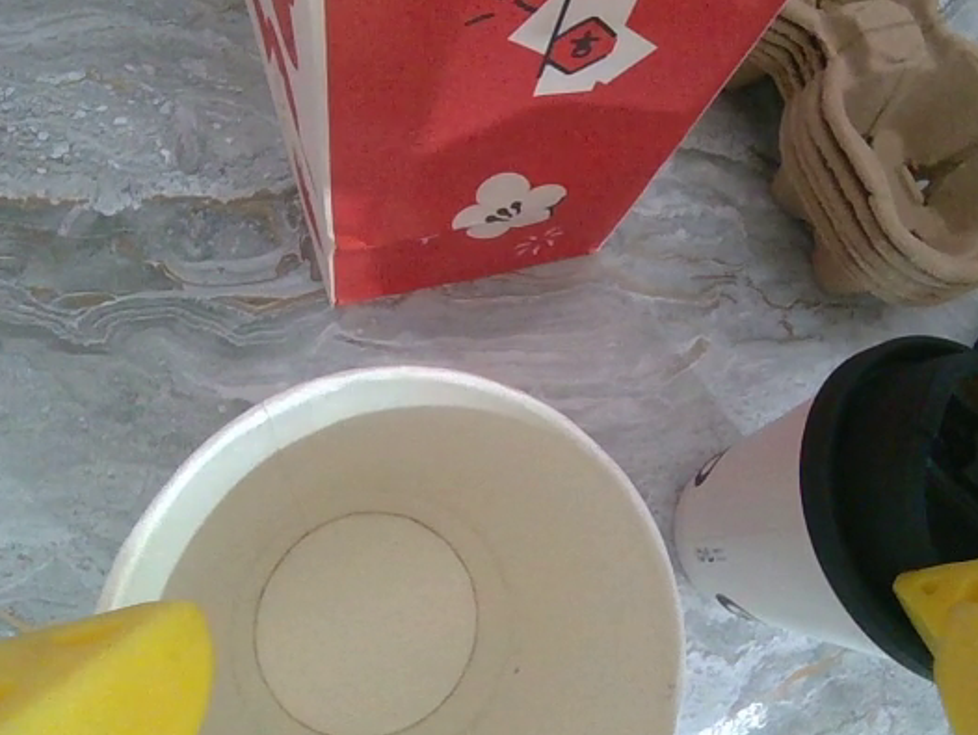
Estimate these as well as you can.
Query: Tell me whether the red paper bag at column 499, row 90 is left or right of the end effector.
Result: Left
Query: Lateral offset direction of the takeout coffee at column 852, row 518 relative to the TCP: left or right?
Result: Right
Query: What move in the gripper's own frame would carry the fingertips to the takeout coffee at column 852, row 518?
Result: Right 6.8 cm / down 3.6 cm / forward 7.5 cm
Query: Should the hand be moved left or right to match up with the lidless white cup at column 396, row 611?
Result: Left
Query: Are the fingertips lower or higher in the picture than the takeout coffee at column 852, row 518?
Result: Lower
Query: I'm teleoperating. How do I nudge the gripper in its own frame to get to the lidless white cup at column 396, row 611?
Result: Left 5.0 cm / down 8.0 cm / forward 8.9 cm
